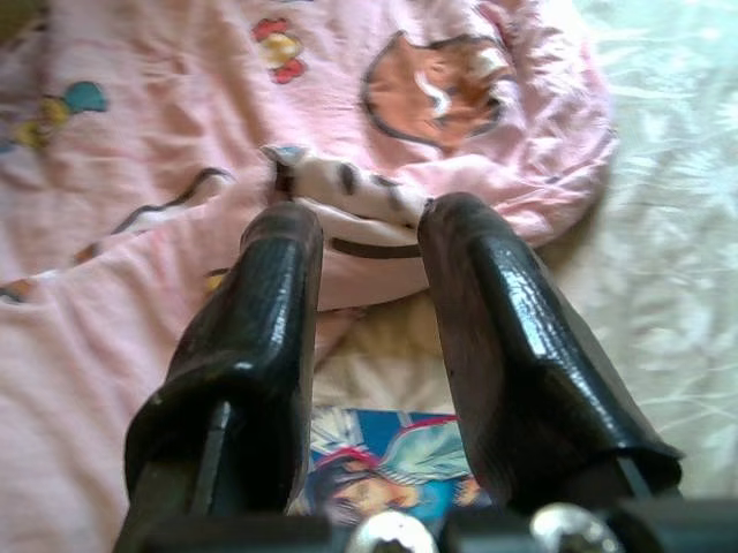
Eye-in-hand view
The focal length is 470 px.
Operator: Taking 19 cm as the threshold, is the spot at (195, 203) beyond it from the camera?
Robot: Yes.
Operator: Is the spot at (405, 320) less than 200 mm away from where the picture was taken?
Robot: No.
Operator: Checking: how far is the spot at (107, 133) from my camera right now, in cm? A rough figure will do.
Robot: 46 cm.
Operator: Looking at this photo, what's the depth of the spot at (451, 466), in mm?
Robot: 299 mm.
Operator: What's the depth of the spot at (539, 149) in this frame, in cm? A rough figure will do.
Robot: 41 cm.
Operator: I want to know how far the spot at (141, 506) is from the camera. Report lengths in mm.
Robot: 62 mm.
